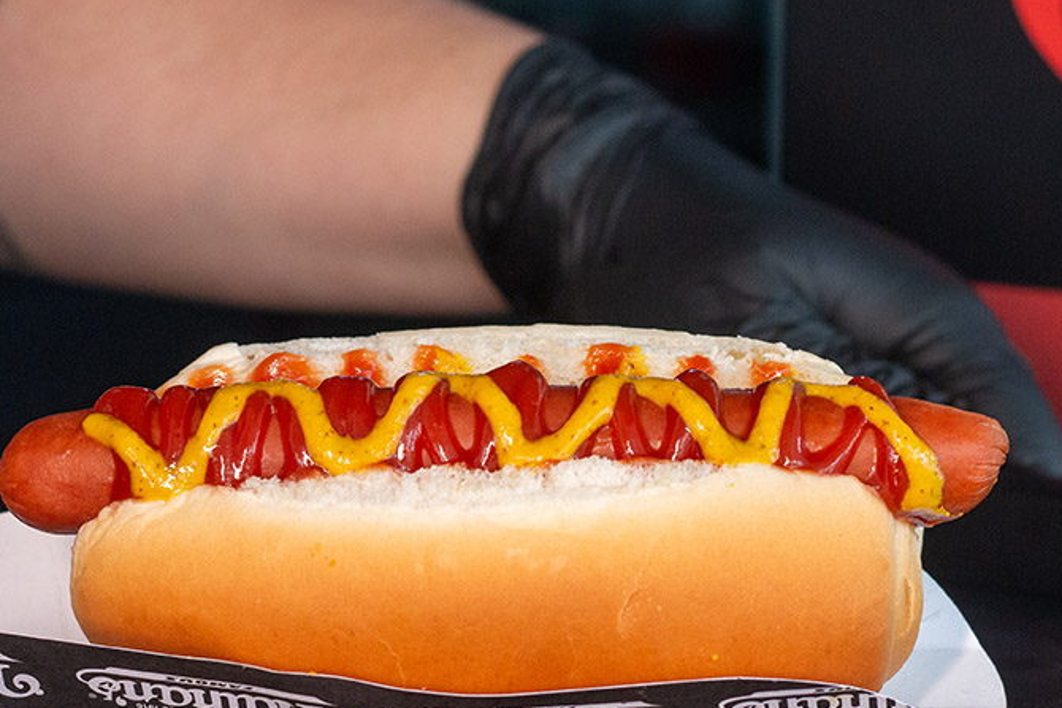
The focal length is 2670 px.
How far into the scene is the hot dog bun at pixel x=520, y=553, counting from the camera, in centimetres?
The depth is 51 centimetres.

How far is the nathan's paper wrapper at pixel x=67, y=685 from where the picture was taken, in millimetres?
It's 479 millimetres away.

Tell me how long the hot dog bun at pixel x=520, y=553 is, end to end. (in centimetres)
It comes to about 16 centimetres.

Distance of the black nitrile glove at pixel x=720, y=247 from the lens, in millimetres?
Somewhere near 600 millimetres.

